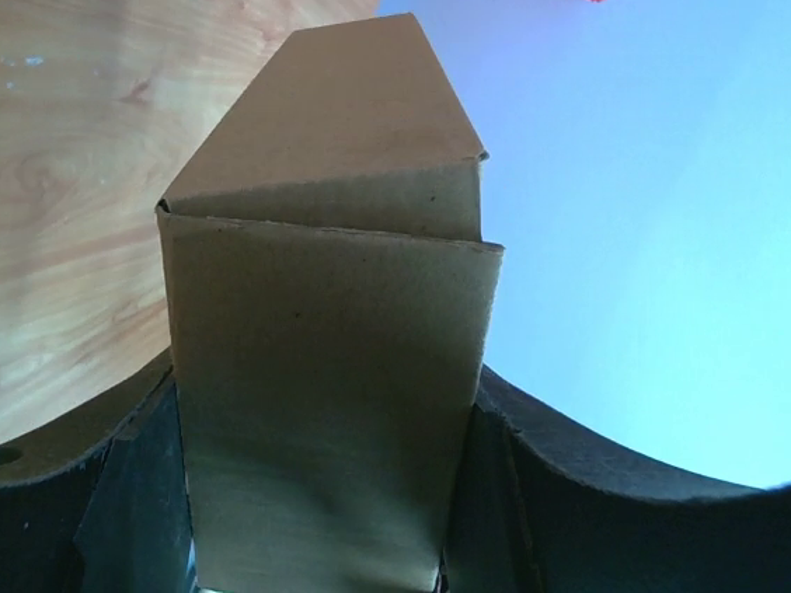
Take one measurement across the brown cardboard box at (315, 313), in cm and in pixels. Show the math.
Real size: about 4.9 cm
Opposite edges: (171, 329), (492, 295)
Apparent size = sqrt((492 - 171)^2 + (329 - 295)^2) = 323 px
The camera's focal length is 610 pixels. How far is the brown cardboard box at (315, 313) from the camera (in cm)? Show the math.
Depth = focal length * real size / apparent size = 610 * 4.9 / 323 = 9.3 cm
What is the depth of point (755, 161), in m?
0.73
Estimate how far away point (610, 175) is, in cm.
76.7
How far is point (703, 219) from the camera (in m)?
0.76
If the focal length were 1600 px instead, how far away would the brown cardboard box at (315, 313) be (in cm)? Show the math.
Depth = focal length * real size / apparent size = 1600 * 4.9 / 323 = 24.3 cm
